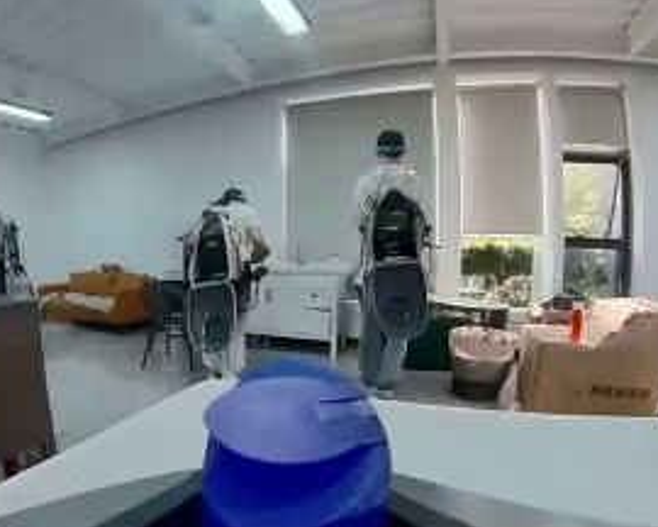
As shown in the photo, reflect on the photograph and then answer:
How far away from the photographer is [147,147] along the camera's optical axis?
428.5 centimetres

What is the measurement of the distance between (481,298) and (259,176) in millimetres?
2650

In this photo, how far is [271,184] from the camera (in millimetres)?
3926

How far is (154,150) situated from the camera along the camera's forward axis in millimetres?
4265

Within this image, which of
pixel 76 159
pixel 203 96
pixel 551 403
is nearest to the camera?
pixel 551 403

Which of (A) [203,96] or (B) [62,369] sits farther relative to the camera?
(A) [203,96]

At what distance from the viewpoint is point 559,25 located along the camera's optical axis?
2769 mm

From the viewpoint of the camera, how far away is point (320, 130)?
12.615 feet

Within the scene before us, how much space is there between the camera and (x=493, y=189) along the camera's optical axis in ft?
11.185

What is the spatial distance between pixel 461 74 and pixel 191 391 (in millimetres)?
3670

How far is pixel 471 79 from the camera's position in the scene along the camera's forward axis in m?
3.345

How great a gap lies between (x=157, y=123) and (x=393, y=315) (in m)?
3.922

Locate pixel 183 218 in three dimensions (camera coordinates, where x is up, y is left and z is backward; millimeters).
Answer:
(568, 1747, -4218)

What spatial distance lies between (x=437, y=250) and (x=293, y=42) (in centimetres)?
240.1

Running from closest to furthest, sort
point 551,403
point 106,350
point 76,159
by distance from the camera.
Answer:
1. point 551,403
2. point 106,350
3. point 76,159

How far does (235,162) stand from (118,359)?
246.7 cm

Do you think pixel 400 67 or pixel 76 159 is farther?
pixel 76 159

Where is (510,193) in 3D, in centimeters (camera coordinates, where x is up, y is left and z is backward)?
(66.8, -173.1, -337.4)

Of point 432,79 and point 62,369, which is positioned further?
point 432,79

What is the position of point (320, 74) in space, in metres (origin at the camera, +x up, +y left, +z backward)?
(1.894, 0.051, -3.492)

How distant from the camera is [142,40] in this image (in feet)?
9.397

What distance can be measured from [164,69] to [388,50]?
233.0cm

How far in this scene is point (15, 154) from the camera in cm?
463.5
